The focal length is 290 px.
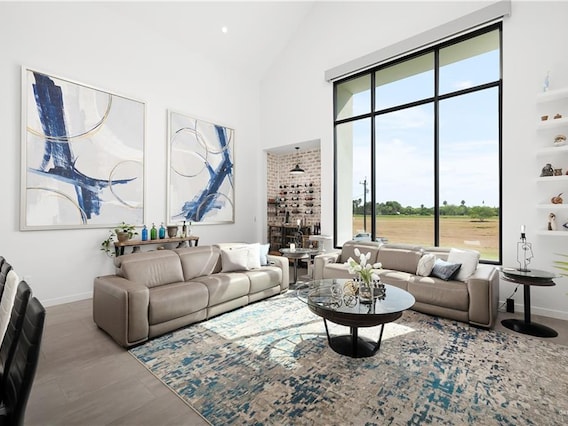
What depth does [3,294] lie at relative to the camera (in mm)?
2036

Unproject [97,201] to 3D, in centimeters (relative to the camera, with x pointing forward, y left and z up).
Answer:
(458, 282, 18)

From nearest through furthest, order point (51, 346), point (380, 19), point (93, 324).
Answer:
point (51, 346), point (93, 324), point (380, 19)

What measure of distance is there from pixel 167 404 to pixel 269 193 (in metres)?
5.71

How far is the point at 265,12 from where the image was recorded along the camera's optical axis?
580 cm

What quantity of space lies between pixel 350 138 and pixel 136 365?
5.12m

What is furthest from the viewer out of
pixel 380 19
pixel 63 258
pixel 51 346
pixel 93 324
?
pixel 380 19

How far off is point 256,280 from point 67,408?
2381mm

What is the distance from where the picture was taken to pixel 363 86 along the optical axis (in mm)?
5649

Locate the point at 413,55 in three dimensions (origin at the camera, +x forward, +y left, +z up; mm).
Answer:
(4894, -2208, 2677)

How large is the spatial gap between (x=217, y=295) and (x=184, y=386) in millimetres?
1380

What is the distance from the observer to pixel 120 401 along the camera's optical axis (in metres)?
2.14

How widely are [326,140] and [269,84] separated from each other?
7.51 ft

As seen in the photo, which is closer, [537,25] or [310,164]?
[537,25]

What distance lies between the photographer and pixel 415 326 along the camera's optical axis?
330 centimetres

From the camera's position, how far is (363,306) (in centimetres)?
261

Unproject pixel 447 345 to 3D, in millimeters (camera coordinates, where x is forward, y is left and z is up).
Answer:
(2822, -1614, -1305)

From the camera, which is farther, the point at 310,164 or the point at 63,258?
the point at 310,164

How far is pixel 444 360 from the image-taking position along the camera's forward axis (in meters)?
2.54

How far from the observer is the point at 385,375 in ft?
7.66

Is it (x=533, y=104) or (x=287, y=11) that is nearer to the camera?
(x=533, y=104)

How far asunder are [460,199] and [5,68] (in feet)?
21.2

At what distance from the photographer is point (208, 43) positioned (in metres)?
5.88
